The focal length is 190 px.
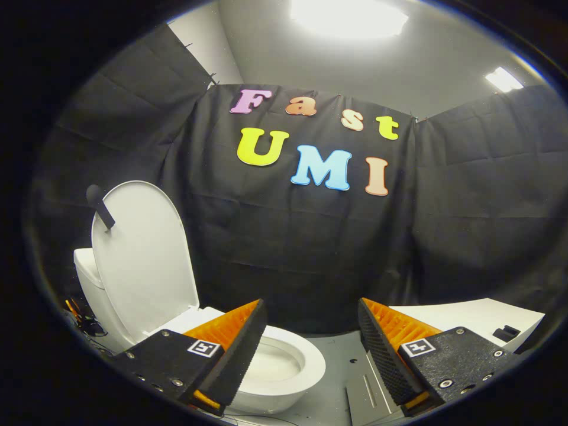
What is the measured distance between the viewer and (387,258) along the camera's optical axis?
110.9 centimetres

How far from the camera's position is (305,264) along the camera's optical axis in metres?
1.111

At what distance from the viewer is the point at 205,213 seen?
3.677 feet

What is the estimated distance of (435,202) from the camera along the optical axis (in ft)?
3.057

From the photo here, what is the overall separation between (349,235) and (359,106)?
1.136 meters

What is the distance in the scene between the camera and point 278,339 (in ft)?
1.427

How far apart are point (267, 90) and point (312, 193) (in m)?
1.001

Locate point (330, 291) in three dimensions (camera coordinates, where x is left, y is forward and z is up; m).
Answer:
(-0.279, 1.105, -0.573)

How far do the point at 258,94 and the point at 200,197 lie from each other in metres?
0.950

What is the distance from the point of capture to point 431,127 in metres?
1.026

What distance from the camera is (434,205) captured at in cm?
93.3

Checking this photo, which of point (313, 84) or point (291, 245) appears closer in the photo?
point (291, 245)

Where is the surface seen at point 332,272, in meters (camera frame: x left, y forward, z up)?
(-0.291, 1.109, -0.419)

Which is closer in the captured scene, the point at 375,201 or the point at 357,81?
the point at 375,201

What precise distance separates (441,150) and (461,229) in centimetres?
67.2

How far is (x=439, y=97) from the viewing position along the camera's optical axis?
123.9cm

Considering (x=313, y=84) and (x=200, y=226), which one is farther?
(x=313, y=84)

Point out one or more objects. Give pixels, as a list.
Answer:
- white tank (87, 276)
- dark handle (100, 207)
- metal strip (366, 390)
- white toilet (277, 378)
